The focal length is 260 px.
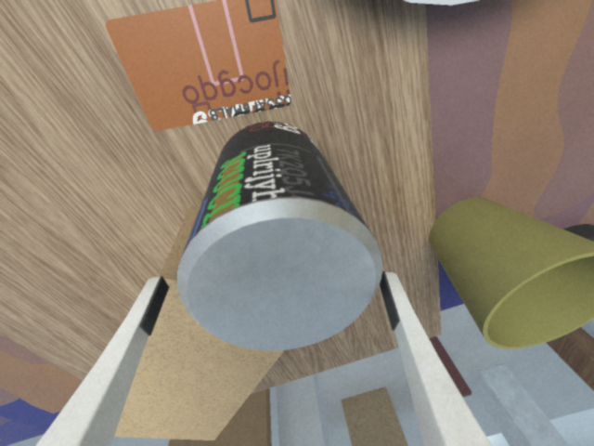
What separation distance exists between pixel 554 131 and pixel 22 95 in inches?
13.55

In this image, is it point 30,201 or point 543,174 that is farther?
point 543,174

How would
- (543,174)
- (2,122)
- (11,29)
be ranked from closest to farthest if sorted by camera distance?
1. (11,29)
2. (2,122)
3. (543,174)

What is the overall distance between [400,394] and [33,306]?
270.4cm

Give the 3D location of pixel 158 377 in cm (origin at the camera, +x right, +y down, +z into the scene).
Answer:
(-9.2, 10.2, 17.3)

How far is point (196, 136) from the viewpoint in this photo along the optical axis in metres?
0.164

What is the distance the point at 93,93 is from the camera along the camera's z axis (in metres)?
0.145

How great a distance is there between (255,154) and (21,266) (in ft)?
0.724

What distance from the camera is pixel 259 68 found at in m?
0.147

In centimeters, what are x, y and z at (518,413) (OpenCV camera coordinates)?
(161.6, 139.3, 190.5)

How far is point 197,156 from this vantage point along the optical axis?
171mm

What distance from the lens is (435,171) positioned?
20.0 centimetres

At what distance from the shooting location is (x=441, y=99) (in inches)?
6.75

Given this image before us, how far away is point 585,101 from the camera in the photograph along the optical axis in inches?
7.26

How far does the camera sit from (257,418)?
1152 mm

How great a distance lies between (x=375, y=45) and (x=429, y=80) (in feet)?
0.140

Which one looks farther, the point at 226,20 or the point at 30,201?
the point at 30,201
